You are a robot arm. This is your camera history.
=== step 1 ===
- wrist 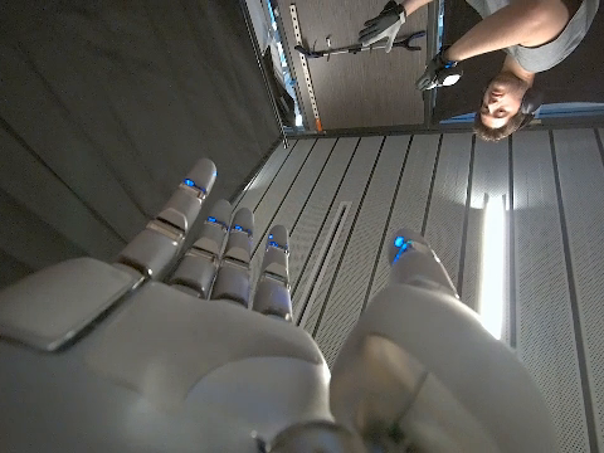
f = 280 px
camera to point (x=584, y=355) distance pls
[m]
About 1.08 metres
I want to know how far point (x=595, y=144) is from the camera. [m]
About 1.58 metres
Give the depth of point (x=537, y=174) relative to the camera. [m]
About 1.58 metres
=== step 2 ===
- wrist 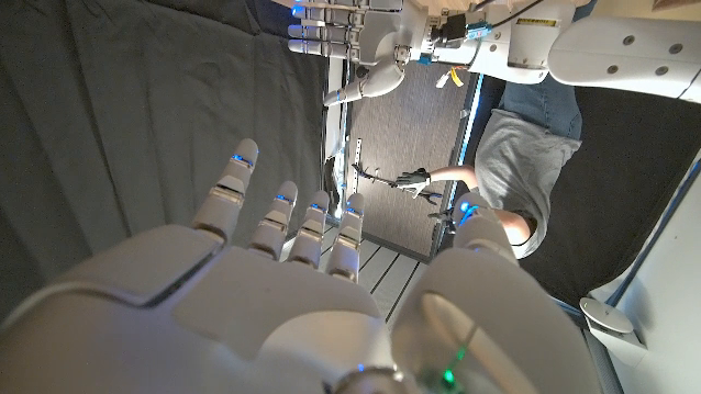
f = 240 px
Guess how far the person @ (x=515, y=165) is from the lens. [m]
About 1.12 metres
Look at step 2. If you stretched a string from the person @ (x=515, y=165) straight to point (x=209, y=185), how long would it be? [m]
About 1.25 metres
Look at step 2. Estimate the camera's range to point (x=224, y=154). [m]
About 0.80 metres
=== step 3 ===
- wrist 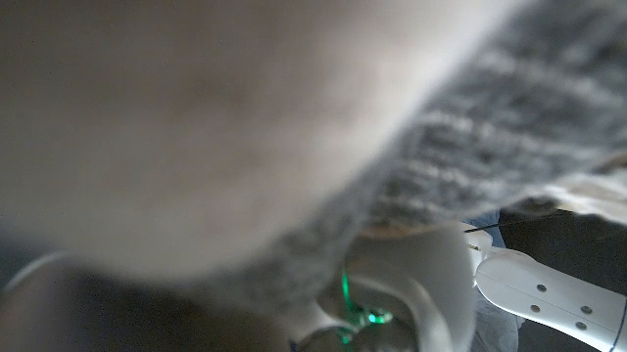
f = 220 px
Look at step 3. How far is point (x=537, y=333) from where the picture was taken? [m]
About 1.27 metres
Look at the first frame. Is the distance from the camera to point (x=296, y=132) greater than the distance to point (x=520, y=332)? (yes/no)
Yes
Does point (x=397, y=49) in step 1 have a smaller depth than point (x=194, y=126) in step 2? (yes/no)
No
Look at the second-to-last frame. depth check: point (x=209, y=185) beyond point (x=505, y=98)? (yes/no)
No
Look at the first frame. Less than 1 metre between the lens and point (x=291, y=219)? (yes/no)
No
